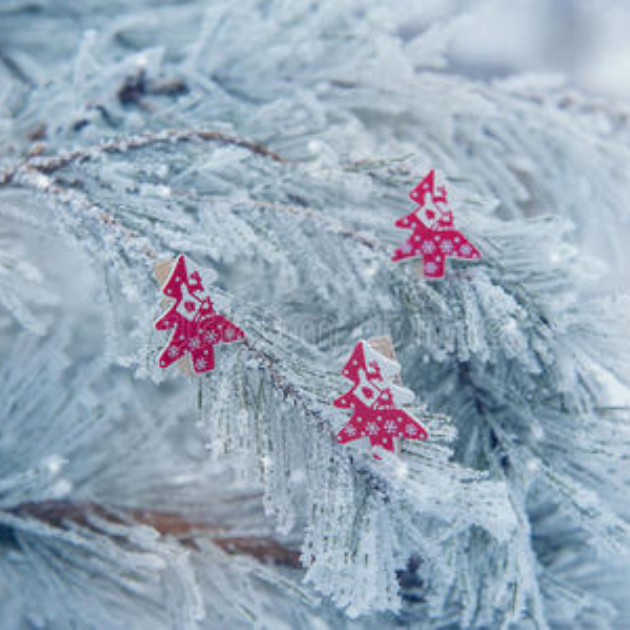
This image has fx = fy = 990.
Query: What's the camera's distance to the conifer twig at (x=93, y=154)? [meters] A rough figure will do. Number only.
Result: 0.38
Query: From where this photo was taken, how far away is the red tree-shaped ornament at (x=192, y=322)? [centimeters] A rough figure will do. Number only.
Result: 34
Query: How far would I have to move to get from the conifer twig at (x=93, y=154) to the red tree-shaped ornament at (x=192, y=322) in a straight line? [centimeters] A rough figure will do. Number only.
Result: 9
